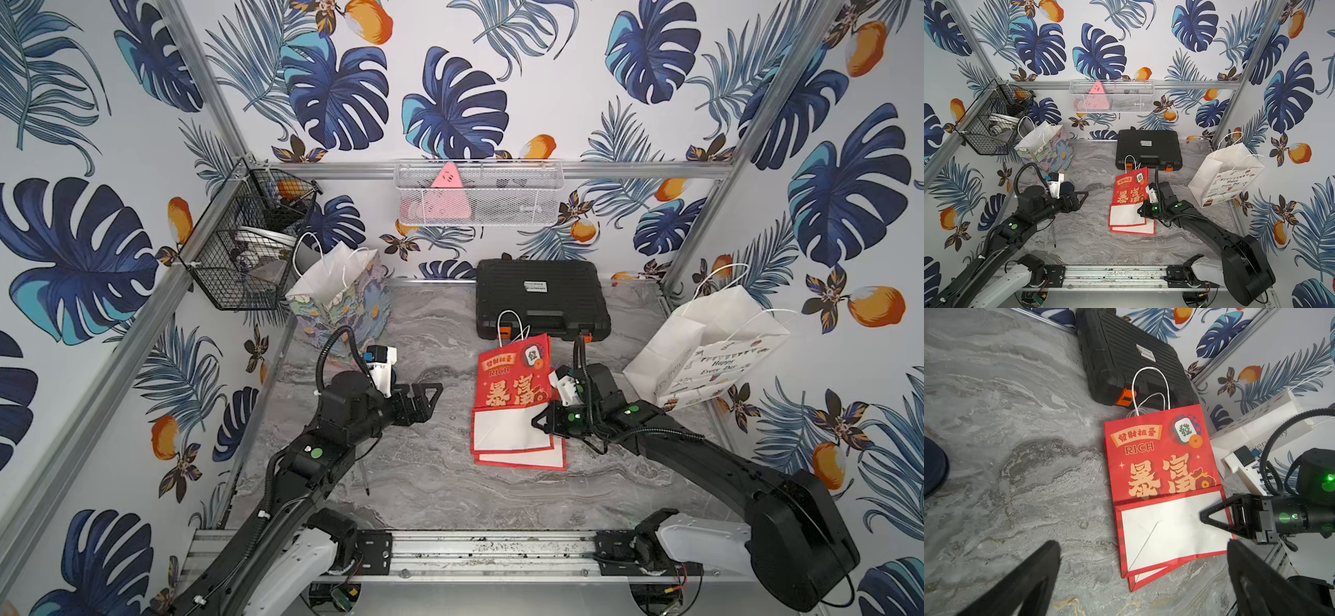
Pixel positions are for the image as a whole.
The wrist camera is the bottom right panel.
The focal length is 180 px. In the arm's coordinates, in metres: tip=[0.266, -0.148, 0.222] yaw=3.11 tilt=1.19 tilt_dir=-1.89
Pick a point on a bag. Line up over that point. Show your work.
Bag: at (1157, 466)
Going straight down, the gripper lands at: (1052, 571)
Gap right in the picture ≈ 0.131 m
Gap up in the picture ≈ 0.163 m
Picture right, in the arm's axes = (cos(yaw), sin(yaw)) = (cos(3.11), sin(3.11)) = (-1.000, 0.032)
Picture up, in the arm's axes = (-sin(yaw), cos(yaw)) = (-0.032, -1.000)
Move = gap right * picture right + gap up * picture up = 0.131 * (-1.000, 0.032) + 0.163 * (-0.032, -1.000) = (-0.136, -0.159) m
Goal = tip + move = (0.266, -0.148) + (-0.136, -0.159) = (0.130, -0.307) m
Distance to move = sqrt((-0.136)^2 + (-0.159)^2) = 0.209 m
Lined up before moving (within 0.02 m)? 0.209 >= 0.02, so no
